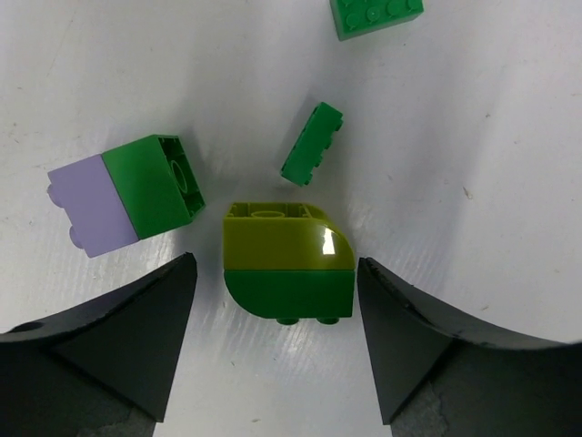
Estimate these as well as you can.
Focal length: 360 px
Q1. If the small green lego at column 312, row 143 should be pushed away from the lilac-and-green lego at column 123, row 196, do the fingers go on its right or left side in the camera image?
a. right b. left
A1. b

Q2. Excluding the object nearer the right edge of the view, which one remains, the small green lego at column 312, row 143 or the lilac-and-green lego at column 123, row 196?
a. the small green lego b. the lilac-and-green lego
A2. b

